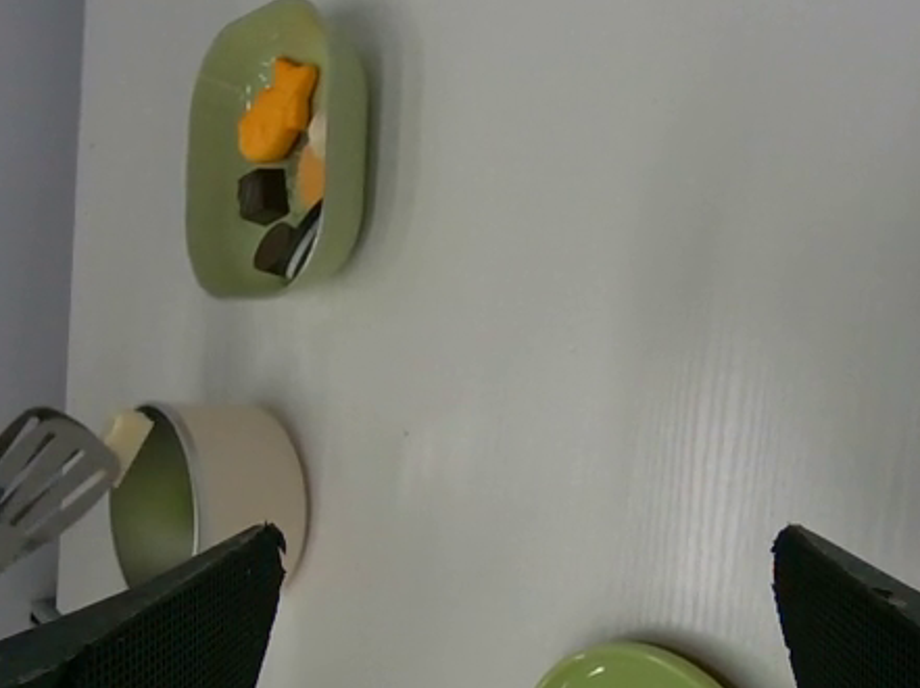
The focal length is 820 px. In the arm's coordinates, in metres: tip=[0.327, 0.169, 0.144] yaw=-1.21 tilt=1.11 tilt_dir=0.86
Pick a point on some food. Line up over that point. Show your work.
Food: at (272, 128)
Going straight down, the gripper lands at: (824, 508)
Error right in the image ≈ -0.289 m
Error up in the image ≈ 0.186 m
Image right, in the arm's axes = (cos(yaw), sin(yaw)) = (cos(-1.21), sin(-1.21)) = (0.353, -0.936)
Image up, in the arm's axes = (-sin(yaw), cos(yaw)) = (0.936, 0.353)
Move = error right × image right + error up × image up = -0.289 × (0.353, -0.936) + 0.186 × (0.936, 0.353) = (0.072, 0.336) m
New position = tip + move = (0.327, 0.169) + (0.072, 0.336) = (0.399, 0.505) m
Distance to move = √(0.072² + 0.336²) = 0.344 m
Lined up to begin with (within 0.02 m)? 0.344 ≥ 0.02, so no
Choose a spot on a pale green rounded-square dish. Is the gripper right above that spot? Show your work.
Pale green rounded-square dish: at (288, 30)
Going straight down, the gripper lands at: (824, 508)
Error right in the image ≈ -0.257 m
Error up in the image ≈ 0.224 m
Image right, in the arm's axes = (cos(yaw), sin(yaw)) = (cos(-1.21), sin(-1.21)) = (0.353, -0.936)
Image up, in the arm's axes = (-sin(yaw), cos(yaw)) = (0.936, 0.353)
Move = error right × image right + error up × image up = -0.257 × (0.353, -0.936) + 0.224 × (0.936, 0.353) = (0.119, 0.320) m
New position = tip + move = (0.327, 0.169) + (0.119, 0.320) = (0.446, 0.489) m
Distance to move = √(0.119² + 0.320²) = 0.341 m
Lined up (within 0.02 m)? 0.341 ≥ 0.02, so no
